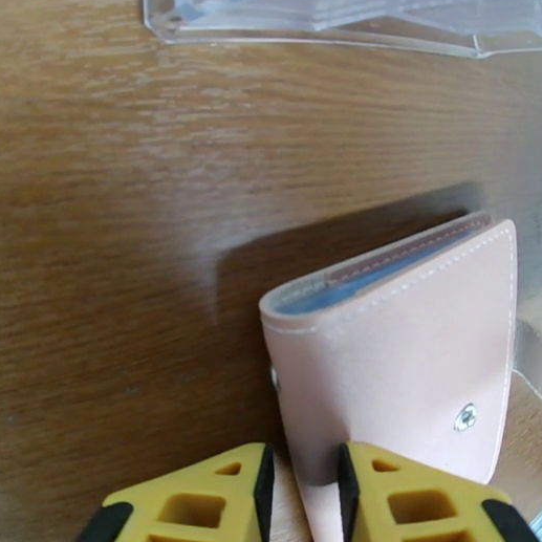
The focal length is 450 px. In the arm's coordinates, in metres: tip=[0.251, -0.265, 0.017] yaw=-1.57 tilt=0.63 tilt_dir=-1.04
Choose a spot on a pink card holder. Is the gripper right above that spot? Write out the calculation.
Pink card holder: pixel (389, 344)
Spot straight below the gripper: (322, 451)
Error right in the picture ~ 0.011 m
Error up in the picture ~ 0.026 m
Picture right, in the arm's axes = (cos(yaw), sin(yaw)) = (cos(-1.57), sin(-1.57)) = (0.001, -1.000)
Picture up, in the arm's axes = (-sin(yaw), cos(yaw)) = (1.000, 0.001)
Move = error right * picture right + error up * picture up = 0.011 * (0.001, -1.000) + 0.026 * (1.000, 0.001) = (0.026, -0.011) m
Goal = tip + move = (0.251, -0.265) + (0.026, -0.011) = (0.277, -0.276) m
Distance to move = sqrt(0.026**2 + (-0.011)**2) = 0.028 m
Lined up (within 0.02 m)? 0.028 >= 0.02, so no
